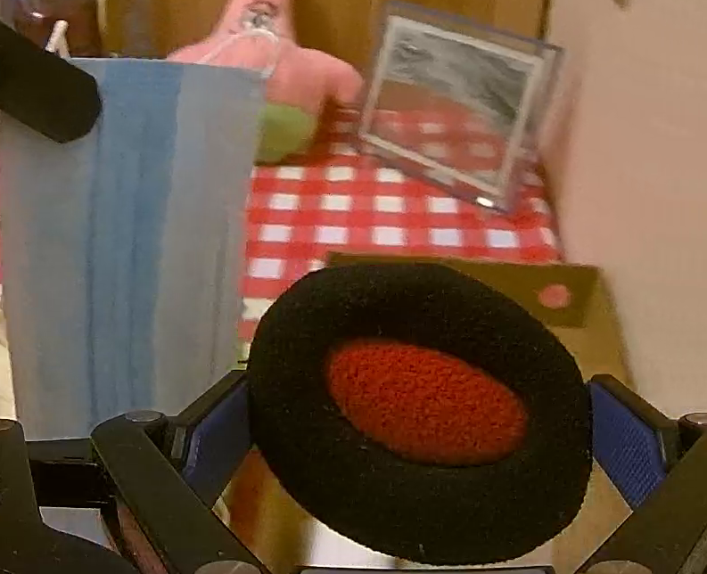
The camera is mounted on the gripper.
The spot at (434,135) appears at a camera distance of 686 mm.
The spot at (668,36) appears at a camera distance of 361 mm.
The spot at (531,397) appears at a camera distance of 140 mm.
